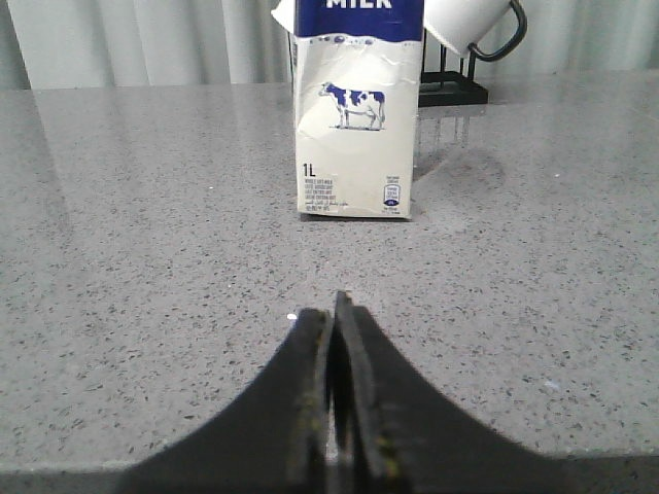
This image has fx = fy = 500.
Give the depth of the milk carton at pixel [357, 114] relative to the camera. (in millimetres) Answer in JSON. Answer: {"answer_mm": 296}
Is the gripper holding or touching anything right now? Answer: No, nothing
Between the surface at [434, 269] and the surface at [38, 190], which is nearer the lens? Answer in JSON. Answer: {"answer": "surface at [434, 269]"}
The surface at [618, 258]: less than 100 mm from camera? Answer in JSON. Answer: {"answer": false}
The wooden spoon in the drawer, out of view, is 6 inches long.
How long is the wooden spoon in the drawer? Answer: 6 inches
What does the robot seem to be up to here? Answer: Possibly reaching for the carton
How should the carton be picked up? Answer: Grip it gently around its sides and keep it upright so it doesn't get crushed or spill.
